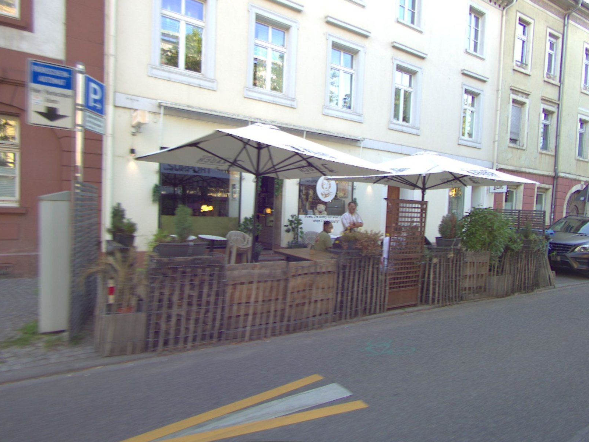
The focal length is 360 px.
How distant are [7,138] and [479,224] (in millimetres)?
9501

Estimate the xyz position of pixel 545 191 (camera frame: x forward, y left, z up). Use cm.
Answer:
(1841, -1221, 138)

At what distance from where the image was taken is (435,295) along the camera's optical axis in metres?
6.96

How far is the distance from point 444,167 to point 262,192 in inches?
293

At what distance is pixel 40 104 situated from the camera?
4.20 metres

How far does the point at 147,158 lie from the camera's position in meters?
6.93

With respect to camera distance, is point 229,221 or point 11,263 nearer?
point 11,263

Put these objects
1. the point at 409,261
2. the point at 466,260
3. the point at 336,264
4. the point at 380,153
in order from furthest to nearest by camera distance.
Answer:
1. the point at 380,153
2. the point at 466,260
3. the point at 409,261
4. the point at 336,264

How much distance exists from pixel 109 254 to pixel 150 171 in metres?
3.96

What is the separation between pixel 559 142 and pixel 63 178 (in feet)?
69.4

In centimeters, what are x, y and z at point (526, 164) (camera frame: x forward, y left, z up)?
(1739, -1069, 252)

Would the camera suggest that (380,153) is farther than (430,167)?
Yes

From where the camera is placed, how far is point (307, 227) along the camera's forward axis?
10.4m

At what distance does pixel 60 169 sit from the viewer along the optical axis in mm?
7024

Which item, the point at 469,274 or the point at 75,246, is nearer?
the point at 75,246

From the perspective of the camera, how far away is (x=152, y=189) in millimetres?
8052

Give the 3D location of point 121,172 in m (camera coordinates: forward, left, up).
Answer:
(7.68, 3.76, 1.00)

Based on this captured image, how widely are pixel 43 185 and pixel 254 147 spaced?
4313mm

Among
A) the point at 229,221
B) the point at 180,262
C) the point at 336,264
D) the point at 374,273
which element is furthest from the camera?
the point at 229,221

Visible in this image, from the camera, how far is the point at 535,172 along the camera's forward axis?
1779cm

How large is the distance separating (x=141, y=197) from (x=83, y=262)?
390cm

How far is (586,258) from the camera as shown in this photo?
1044 cm

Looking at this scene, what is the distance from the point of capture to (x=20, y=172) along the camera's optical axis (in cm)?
666
